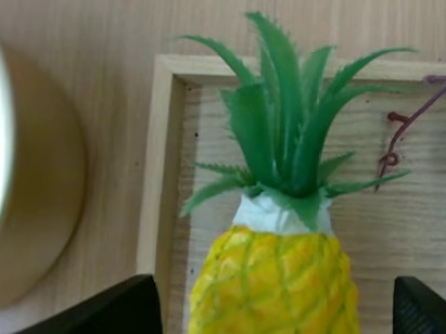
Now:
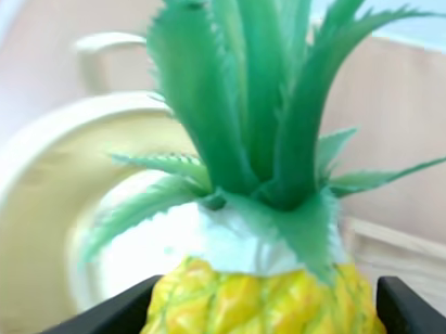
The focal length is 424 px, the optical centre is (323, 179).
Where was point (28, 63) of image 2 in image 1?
out of view
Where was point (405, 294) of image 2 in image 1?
on the gripper
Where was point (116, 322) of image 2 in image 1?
on the gripper
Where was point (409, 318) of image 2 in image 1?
on the gripper
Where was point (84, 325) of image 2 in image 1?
on the gripper
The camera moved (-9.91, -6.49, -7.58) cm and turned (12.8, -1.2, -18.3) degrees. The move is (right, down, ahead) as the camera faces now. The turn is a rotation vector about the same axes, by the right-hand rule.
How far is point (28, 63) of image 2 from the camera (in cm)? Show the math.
In image 1: out of view, so can't triangulate
Depth by eye ≈ 34.4 cm
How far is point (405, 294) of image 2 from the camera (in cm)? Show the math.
In image 1: it moves with the camera, so can't triangulate
Depth by eye ≈ 10.5 cm
